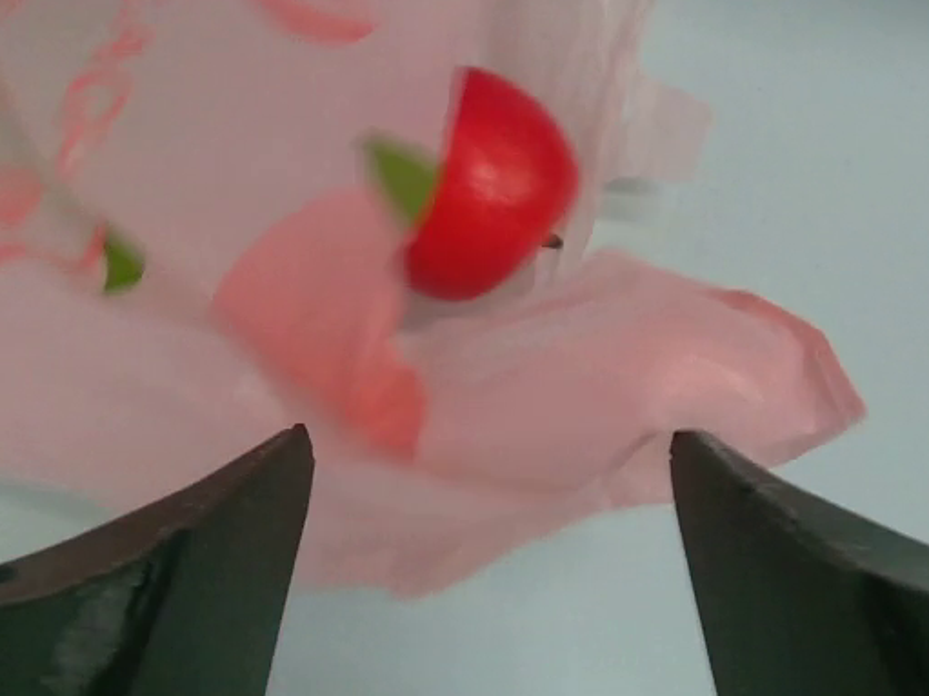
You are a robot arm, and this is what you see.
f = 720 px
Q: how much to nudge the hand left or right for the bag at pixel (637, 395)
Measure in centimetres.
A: 5.7 centimeters right
